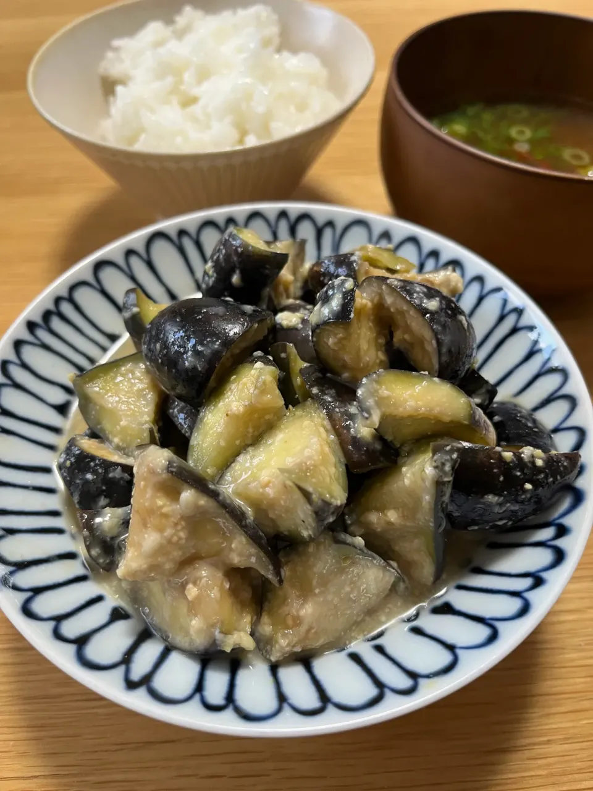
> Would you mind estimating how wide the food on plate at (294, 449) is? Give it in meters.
About 0.128 m, judging by the image.
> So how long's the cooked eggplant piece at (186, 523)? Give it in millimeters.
41 mm, roughly.
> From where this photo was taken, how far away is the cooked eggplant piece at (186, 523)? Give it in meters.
The camera is 0.234 m from the cooked eggplant piece at (186, 523).
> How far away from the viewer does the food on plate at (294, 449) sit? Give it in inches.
Estimated at 9.7 in.
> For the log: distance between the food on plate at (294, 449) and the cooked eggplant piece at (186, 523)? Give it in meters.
Roughly 0.035 m.
